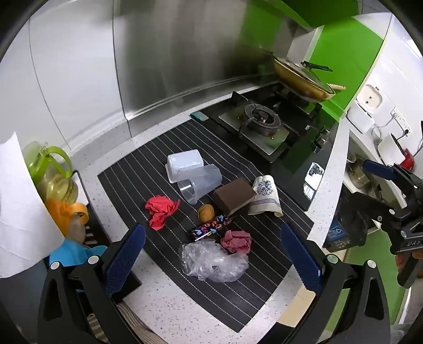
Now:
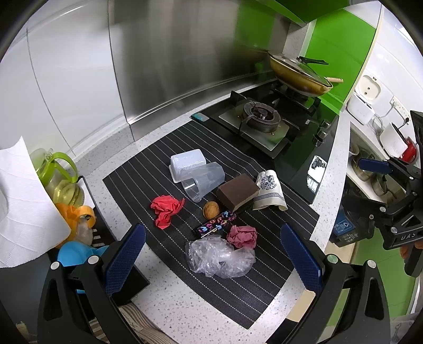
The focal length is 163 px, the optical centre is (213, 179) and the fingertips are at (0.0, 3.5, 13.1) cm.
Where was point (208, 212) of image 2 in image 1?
[203, 215]
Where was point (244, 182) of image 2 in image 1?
[241, 186]
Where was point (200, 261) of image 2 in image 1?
[193, 264]
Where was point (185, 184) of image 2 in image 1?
[181, 184]
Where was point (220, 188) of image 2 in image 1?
[216, 191]
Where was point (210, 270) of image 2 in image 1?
[203, 274]
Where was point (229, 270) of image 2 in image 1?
[221, 275]
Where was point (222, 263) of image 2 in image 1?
[215, 267]
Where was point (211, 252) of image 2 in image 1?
[205, 256]
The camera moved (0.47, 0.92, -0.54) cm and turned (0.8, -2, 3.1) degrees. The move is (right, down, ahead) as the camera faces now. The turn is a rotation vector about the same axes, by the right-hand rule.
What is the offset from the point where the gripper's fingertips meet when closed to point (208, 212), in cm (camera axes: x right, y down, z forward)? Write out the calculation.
Same point in image 1: (203, 215)
Lens distortion: small
Without the rotation = (203, 215) rotated by (-0.8, 2, -3.1) degrees = (211, 218)
Disparity in y = 218 - 212 = 6 px, too small to triangulate
Estimated depth ≈ 29.3 cm
Right of the camera = (x - centre x) × depth / focal length = (208 - 213) × 29.3 / 163 = -0.9 cm
Down from the camera = (y - centre y) × depth / focal length = (212 - 179) × 29.3 / 163 = 5.9 cm
Offset = (right, down, depth) - fingertips = (-0.9, 5.9, 29.3) - (0.0, 3.5, 13.1) = (-0.9, 2.4, 16.2) cm
Would closing now pinch that exact spot? no
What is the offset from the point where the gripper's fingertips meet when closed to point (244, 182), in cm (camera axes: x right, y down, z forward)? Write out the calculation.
Same point in image 1: (241, 186)
Lens distortion: small
Without the rotation = (241, 186) rotated by (-0.8, 2, -3.1) degrees = (247, 187)
Disparity in y = 187 - 182 = 5 px, too small to triangulate
Estimated depth ≈ 31.0 cm
Right of the camera ≈ 6.1 cm
Down from the camera ≈ 0.5 cm
Offset = (right, down, depth) - fingertips = (6.1, 0.5, 31.0) - (0.0, 3.5, 13.1) = (6.1, -3.0, 17.9) cm
Would closing now pinch that exact spot? no
